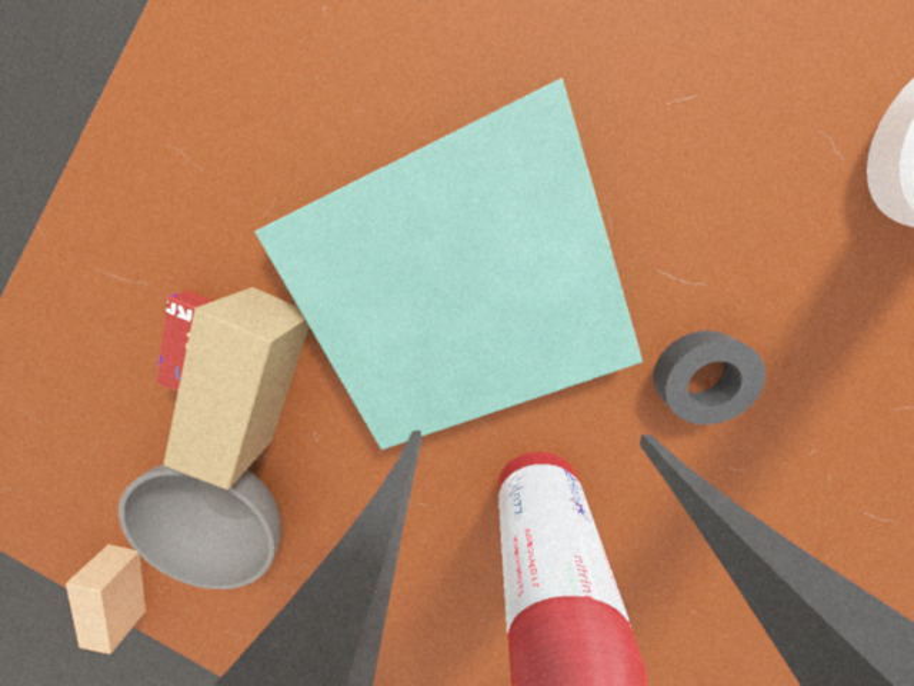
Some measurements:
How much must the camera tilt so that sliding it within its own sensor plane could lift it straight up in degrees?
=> About 69°.
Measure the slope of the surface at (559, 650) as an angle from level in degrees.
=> About 64°.
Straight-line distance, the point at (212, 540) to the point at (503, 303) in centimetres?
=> About 31.7cm.
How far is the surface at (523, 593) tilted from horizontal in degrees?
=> About 90°.
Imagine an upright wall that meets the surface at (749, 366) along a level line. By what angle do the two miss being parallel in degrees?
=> About 89°.
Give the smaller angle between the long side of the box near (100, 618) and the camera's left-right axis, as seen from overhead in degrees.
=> About 77°.
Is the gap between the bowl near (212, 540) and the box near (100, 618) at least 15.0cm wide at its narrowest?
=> No.
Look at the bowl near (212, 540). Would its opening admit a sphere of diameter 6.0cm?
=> Yes.
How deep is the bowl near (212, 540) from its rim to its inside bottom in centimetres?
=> About 4.0cm.
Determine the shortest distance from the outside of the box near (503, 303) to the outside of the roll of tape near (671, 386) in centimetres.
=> About 2.0cm.
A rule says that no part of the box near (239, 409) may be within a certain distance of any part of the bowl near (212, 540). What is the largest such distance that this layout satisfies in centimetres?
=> About 1.0cm.
